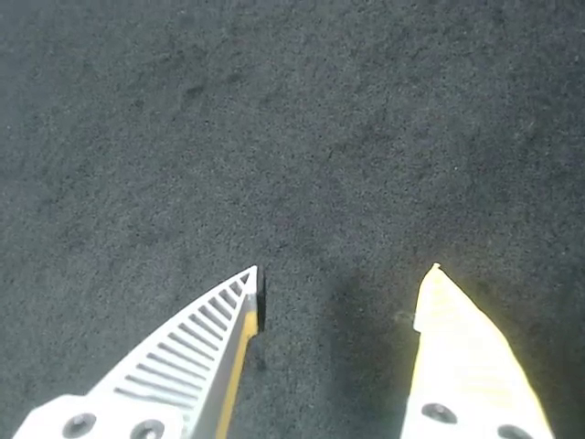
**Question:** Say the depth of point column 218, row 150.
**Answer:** The camera is 6.8 inches from point column 218, row 150.

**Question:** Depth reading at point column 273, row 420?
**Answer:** I'd say 5.9 inches.

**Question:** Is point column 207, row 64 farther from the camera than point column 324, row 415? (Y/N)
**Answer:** Y

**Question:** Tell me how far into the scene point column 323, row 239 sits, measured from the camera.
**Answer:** It's about 6.3 inches away.

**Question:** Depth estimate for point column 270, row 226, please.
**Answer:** That's 6.4 inches.

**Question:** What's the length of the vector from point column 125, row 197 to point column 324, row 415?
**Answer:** I get 4.6 inches.

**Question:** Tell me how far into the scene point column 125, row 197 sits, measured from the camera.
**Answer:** Estimated at 7.0 inches.

